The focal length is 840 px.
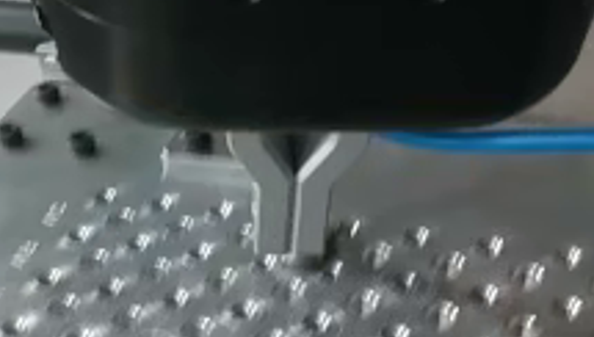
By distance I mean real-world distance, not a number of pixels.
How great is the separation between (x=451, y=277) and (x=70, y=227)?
0.116 metres

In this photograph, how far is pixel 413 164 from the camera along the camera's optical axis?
0.276m

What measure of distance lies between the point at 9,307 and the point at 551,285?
148 millimetres

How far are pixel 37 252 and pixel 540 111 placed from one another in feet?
0.570

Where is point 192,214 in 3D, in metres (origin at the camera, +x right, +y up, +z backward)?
(-0.033, -0.014, -0.261)

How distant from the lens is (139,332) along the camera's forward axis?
22.0 cm

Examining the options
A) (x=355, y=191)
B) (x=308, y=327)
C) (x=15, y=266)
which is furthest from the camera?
(x=355, y=191)

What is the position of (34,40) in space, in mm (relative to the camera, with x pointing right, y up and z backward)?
(-143, 70, -450)

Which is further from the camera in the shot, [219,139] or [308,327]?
[219,139]

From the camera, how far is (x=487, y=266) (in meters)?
0.236

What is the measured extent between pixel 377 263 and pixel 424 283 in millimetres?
14

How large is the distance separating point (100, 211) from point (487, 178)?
0.122 meters

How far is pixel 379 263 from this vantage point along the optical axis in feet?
0.782

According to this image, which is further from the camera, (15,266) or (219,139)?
(219,139)

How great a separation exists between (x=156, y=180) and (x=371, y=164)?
7.1 centimetres

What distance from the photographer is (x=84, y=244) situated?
25.1cm

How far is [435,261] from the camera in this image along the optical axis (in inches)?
9.40

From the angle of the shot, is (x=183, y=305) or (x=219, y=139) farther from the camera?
(x=219, y=139)

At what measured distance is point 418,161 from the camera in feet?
0.910

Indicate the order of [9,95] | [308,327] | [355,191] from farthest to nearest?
[9,95] > [355,191] > [308,327]

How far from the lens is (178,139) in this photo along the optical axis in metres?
0.285

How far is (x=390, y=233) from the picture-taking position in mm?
249

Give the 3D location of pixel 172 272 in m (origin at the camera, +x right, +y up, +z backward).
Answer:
(-0.036, -0.030, -0.239)
